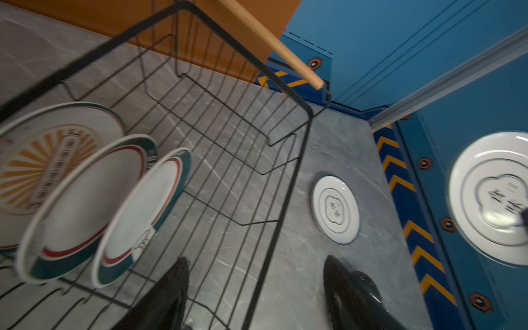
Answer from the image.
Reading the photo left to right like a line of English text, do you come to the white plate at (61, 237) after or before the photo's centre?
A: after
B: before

B

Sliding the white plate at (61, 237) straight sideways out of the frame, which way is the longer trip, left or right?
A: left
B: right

B

